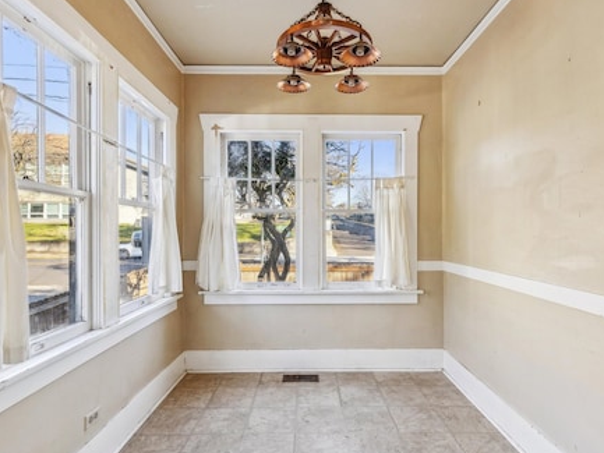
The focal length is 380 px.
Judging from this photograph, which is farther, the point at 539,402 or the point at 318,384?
the point at 318,384

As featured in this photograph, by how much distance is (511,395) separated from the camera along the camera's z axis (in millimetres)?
2485

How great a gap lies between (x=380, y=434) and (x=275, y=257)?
1.81 m

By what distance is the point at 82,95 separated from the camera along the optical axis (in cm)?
215

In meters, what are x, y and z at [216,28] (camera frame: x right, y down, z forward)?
(-0.65, -1.53, 2.97)

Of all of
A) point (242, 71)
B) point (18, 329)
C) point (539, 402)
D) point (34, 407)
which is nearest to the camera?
point (18, 329)

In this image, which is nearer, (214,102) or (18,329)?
(18,329)

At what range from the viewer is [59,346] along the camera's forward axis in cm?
187

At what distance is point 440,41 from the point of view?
10.3 ft

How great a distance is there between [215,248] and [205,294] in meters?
0.48

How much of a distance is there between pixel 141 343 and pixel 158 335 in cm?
31

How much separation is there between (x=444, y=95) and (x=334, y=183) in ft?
4.40

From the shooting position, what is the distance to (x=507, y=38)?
8.25ft

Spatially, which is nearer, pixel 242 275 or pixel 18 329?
pixel 18 329

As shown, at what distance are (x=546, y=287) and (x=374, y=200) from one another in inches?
72.7

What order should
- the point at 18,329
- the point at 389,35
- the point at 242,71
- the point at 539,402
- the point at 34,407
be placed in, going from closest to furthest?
1. the point at 18,329
2. the point at 34,407
3. the point at 539,402
4. the point at 389,35
5. the point at 242,71

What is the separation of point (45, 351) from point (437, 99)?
142 inches

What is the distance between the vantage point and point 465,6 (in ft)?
8.67

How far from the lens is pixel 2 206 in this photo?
1366 mm

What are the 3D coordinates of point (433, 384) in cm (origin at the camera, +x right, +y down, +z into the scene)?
(116, 139, 335)

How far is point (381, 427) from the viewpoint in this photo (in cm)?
262

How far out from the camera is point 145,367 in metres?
2.82

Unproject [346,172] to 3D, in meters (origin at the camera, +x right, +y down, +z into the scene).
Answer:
(0.45, -0.54, 3.76)
